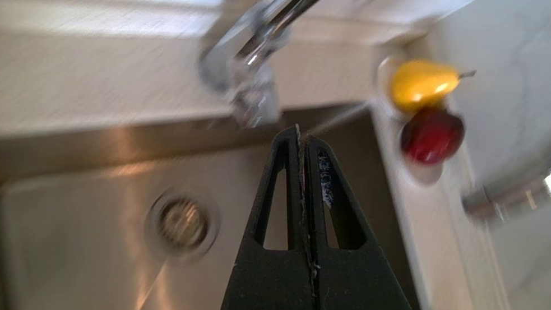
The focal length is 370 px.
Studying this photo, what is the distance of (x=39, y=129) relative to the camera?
315 mm

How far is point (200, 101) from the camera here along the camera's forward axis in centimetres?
41.1

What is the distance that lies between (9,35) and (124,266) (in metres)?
0.33

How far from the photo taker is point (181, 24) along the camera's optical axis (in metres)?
0.38

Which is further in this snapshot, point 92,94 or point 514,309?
point 514,309

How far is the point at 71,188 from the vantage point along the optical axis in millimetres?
492

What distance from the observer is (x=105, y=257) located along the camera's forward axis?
1.619 ft

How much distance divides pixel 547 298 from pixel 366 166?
0.33 m

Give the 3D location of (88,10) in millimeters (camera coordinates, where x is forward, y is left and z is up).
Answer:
(316, 167, 129)

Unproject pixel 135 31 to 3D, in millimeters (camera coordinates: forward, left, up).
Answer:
(367, 144, 127)

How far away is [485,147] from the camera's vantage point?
1.911 feet

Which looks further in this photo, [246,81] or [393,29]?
[393,29]

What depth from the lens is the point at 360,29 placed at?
53.2 centimetres

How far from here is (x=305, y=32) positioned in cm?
49.5

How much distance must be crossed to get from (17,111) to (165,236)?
0.29 metres

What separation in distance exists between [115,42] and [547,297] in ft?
2.22

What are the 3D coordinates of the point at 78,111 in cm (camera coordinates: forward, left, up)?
(33.8, 18.8, 4.1)

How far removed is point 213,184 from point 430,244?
0.37 meters

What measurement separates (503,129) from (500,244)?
18.5 centimetres

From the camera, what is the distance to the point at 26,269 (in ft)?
1.44

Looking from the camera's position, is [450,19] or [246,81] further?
[450,19]
